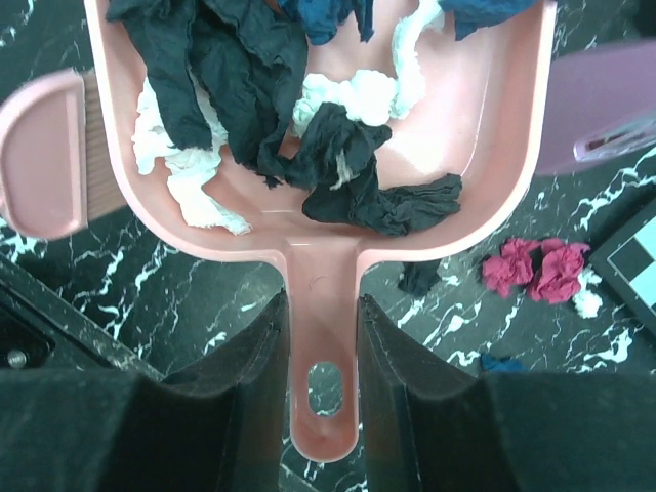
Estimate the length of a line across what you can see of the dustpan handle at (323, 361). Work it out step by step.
Actual size: about 7.8 cm
Opposite edges: (323, 244), (323, 461)
Apparent size = 461 - 244 = 217 px
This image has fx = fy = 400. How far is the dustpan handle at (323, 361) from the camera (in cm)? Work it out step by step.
Depth = focal length * actual size / apparent size = 400 * 7.8 / 217 = 14.4 cm
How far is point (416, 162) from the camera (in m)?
0.15
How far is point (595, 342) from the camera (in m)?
0.45
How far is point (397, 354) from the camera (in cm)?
8.9
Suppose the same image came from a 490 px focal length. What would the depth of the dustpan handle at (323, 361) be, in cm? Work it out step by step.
Depth = focal length * actual size / apparent size = 490 * 7.8 / 217 = 17.6 cm
